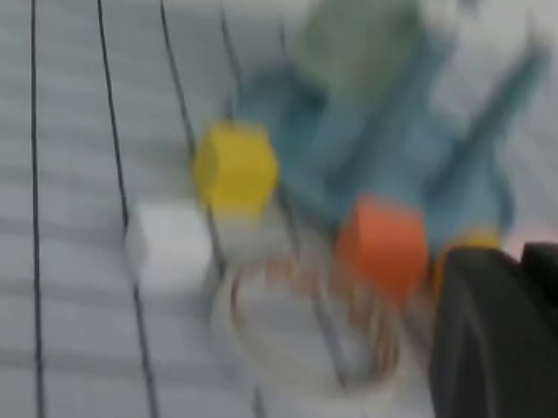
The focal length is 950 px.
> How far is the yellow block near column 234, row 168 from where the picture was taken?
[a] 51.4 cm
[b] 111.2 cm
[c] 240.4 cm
[a] 51.4 cm
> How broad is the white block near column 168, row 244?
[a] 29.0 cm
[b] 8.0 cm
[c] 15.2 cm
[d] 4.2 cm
[d] 4.2 cm
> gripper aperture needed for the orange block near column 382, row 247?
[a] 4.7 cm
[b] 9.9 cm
[a] 4.7 cm
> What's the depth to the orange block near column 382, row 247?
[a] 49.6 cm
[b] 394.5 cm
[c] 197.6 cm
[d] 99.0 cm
[a] 49.6 cm
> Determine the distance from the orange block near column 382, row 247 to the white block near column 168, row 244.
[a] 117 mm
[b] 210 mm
[a] 117 mm
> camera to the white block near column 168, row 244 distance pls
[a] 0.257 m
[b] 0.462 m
[b] 0.462 m
